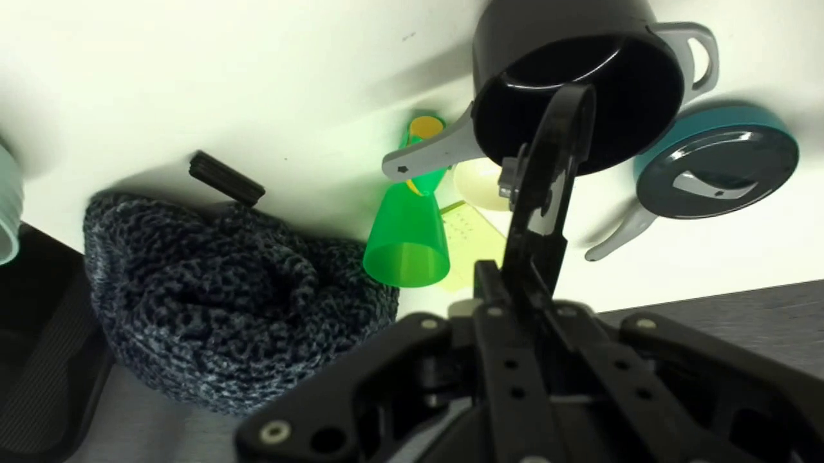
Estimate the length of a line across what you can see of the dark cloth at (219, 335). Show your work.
Real span ≈ 19.1 cm
Edges: (200, 405), (255, 209)
Apparent span = √((255 − 200)² + (405 − 209)²) = 204 px
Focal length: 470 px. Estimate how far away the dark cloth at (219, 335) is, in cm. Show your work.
Depth = focal length × real span / apparent span = 470 × 19.1 / 204 = 44.0 cm
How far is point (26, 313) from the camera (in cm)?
139.8
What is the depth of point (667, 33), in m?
0.233
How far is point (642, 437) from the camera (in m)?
0.077
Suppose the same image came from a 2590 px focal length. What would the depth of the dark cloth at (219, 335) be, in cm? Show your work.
Depth = focal length × real span / apparent span = 2590 × 19.1 / 204 = 242.5 cm
